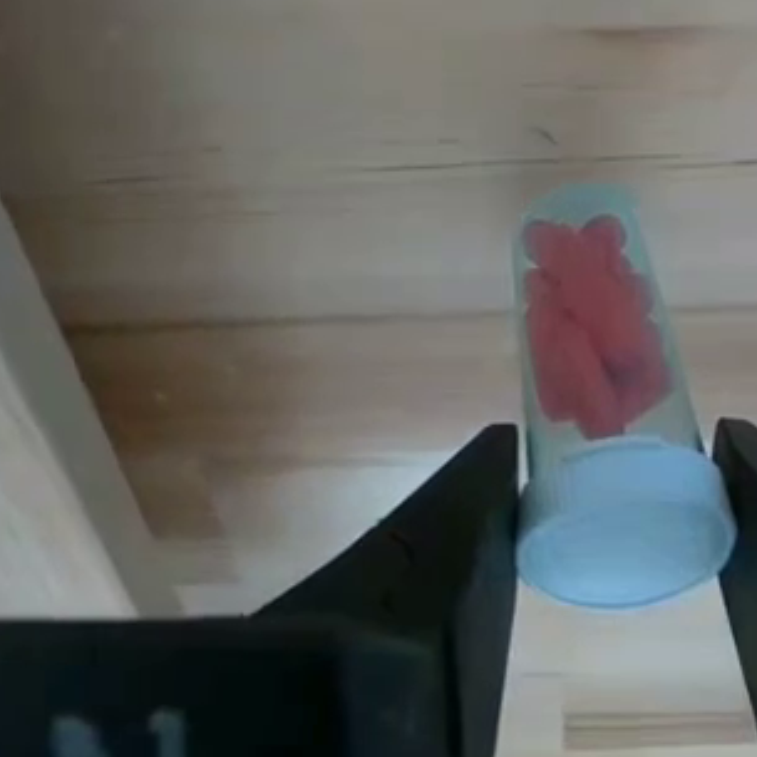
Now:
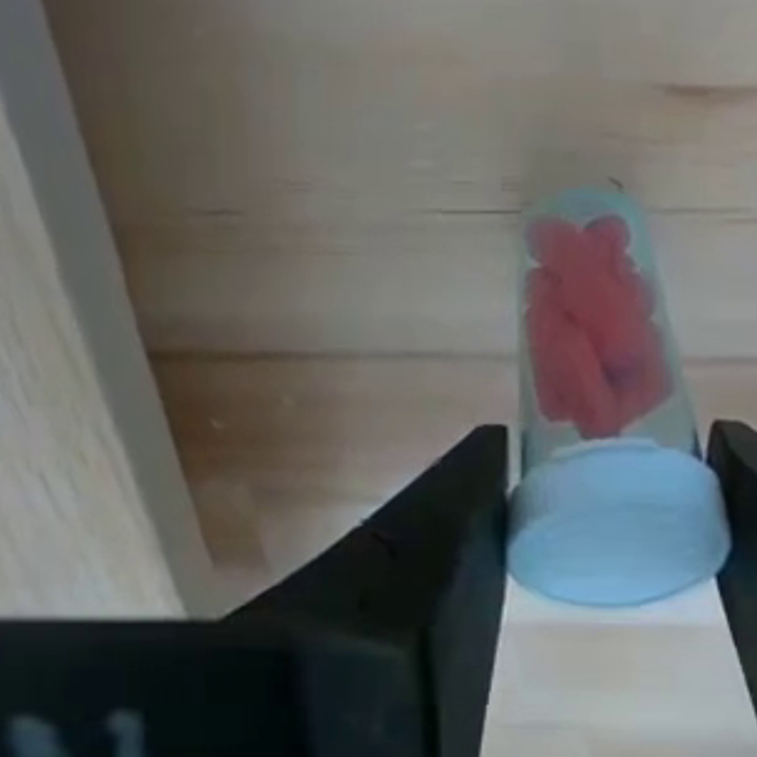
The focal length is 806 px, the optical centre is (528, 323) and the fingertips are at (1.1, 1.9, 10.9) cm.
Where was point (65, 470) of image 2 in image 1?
out of view
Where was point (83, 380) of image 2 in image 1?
out of view
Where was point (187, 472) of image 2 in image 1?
[120, 449]
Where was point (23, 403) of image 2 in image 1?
out of view
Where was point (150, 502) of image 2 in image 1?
[74, 479]
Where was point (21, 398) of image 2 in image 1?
out of view
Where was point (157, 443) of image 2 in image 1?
[81, 422]
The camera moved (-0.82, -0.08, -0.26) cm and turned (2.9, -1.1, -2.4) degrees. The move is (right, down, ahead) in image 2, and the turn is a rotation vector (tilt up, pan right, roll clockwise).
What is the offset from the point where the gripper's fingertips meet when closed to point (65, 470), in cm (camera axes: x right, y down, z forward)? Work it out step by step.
In image 1: out of view, so can't triangulate
Depth ≈ 11.0 cm
Right of the camera = (x - centre x) * depth / focal length = (65 - 528) * 11.0 / 806 = -6.3 cm
Down from the camera = (y - centre y) * depth / focal length = (470 - 323) * 11.0 / 806 = 2.0 cm
Offset = (right, down, depth) - fingertips = (-6.3, 2.0, 11.0) - (1.1, 1.9, 10.9) = (-7.4, 0.1, 0.1) cm
Would the fingertips close on that exact spot? no
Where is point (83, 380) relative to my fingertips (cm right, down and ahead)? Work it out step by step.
In image 1: out of view, so can't triangulate
Depth ≈ 10.3 cm
Right of the camera = (x - centre x) * depth / focal length = (83 - 528) * 10.3 / 806 = -5.7 cm
Down from the camera = (y - centre y) * depth / focal length = (380 - 323) * 10.3 / 806 = 0.7 cm
Offset = (right, down, depth) - fingertips = (-5.7, 0.7, 10.3) - (1.1, 1.9, 10.9) = (-6.8, -1.2, -0.6) cm
Would the fingertips close on that exact spot? no
